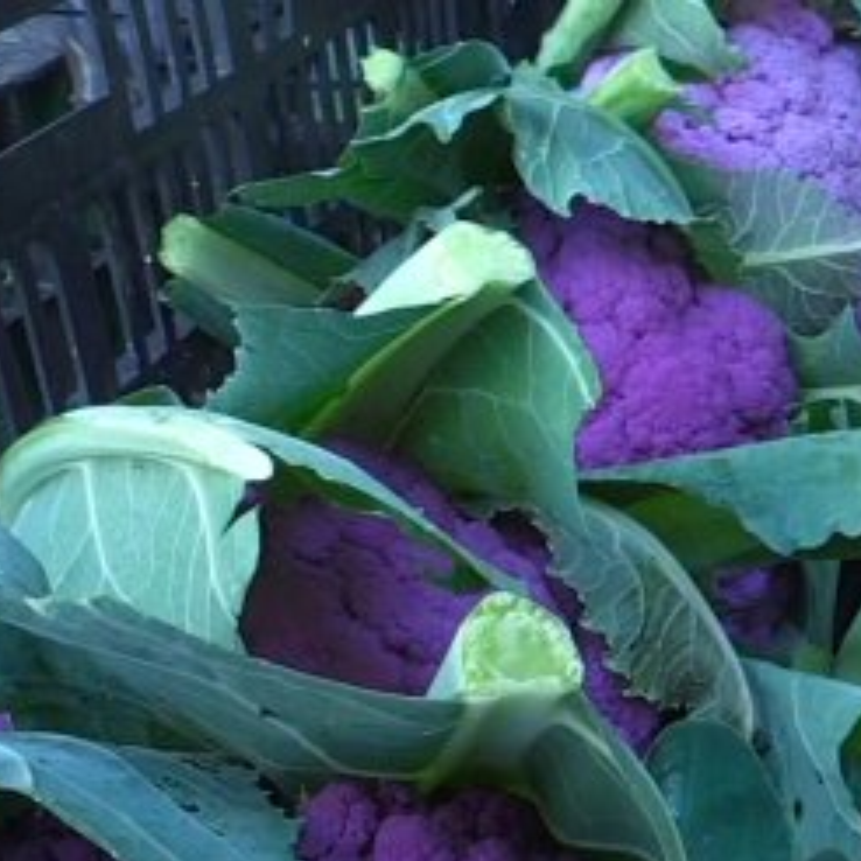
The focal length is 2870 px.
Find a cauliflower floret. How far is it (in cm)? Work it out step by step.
Pixel: (663, 341)
Edge pixels: (537, 208), (750, 442)
Size in pixels = √((750 − 537)² + (442 − 208)²) = 316 px
Physical size ≈ 8.7 cm
Depth = focal length × physical size ÷ size in pixels = 2870 × 8.7 ÷ 316 = 79.0 cm
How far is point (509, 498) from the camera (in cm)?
71.2
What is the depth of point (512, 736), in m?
0.612
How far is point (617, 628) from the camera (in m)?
0.691
